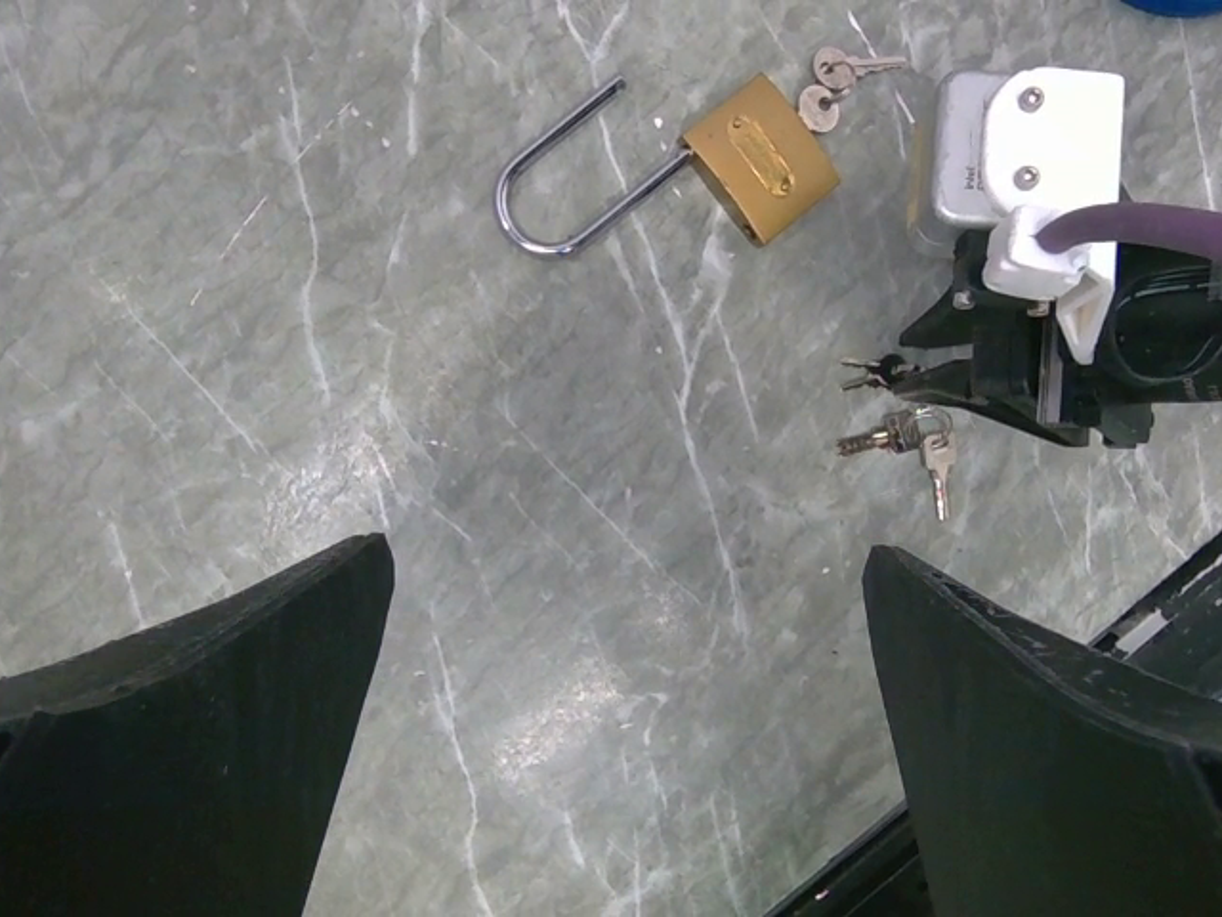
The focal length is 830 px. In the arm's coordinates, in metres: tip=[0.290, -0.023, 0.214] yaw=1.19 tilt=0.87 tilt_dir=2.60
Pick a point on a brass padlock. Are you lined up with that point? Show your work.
Brass padlock: pixel (762, 157)
Spot straight below the gripper: (555, 489)
Error right in the picture ≈ 0.082 m
Error up in the picture ≈ 0.139 m
Picture right, in the arm's axes = (cos(yaw), sin(yaw)) = (cos(1.19), sin(1.19)) = (0.372, 0.928)
Picture up, in the arm's axes = (-sin(yaw), cos(yaw)) = (-0.928, 0.372)
Move = error right × picture right + error up × picture up = 0.082 × (0.372, 0.928) + 0.139 × (-0.928, 0.372) = (-0.098, 0.128) m
Target = tip + move = (0.290, -0.023) + (-0.098, 0.128) = (0.192, 0.105) m
Distance to move = √((-0.098)² + 0.128²) = 0.161 m
Lined up (within 0.02 m)? 0.161 ≥ 0.02, so no
